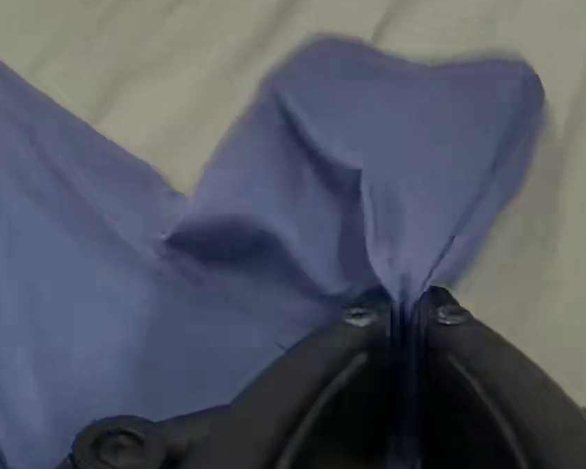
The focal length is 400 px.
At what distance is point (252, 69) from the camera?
0.635 ft

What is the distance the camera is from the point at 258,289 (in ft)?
0.460

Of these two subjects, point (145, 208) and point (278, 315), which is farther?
point (145, 208)

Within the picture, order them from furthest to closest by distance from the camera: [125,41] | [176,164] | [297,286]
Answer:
[125,41] → [176,164] → [297,286]

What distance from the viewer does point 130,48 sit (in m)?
0.213

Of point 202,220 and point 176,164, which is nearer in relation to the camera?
point 202,220

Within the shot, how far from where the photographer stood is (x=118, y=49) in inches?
8.45

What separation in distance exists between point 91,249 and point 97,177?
3.1 centimetres

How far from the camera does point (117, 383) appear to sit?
5.64 inches

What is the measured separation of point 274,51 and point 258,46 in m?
0.011

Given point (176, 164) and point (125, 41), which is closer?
point (176, 164)

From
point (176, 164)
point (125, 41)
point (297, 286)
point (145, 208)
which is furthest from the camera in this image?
point (125, 41)

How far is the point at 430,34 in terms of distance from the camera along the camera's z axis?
0.610 ft

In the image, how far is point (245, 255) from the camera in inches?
5.58

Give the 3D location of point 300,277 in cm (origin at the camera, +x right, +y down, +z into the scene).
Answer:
(0.2, 1.4, 13.2)

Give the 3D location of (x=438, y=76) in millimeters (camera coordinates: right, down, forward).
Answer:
(59, -64, 143)

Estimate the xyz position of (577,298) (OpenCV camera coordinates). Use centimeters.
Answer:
(12.0, 3.6, 14.3)

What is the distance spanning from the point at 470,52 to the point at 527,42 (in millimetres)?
41

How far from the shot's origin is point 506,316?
0.147m

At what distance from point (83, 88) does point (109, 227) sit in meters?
0.106

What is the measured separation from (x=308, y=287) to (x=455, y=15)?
17.6 cm

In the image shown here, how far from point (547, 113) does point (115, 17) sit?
0.274m

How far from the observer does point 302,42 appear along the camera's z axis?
19.4cm
